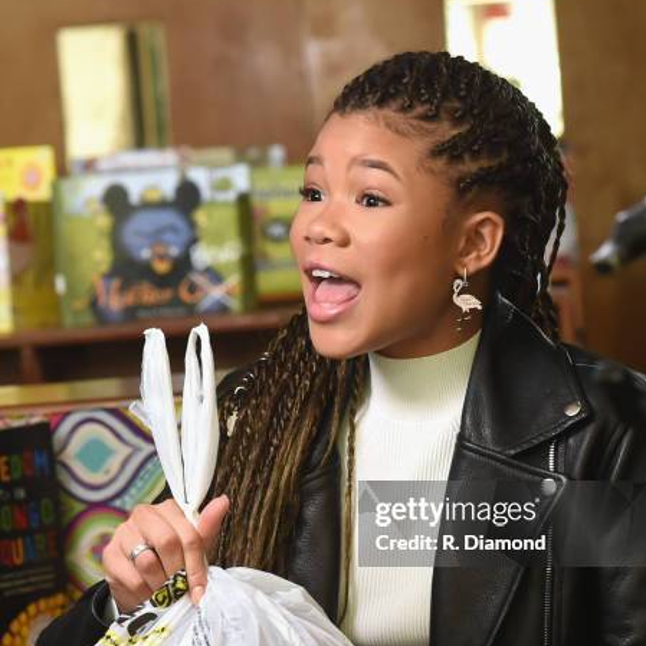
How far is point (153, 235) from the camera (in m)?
4.070
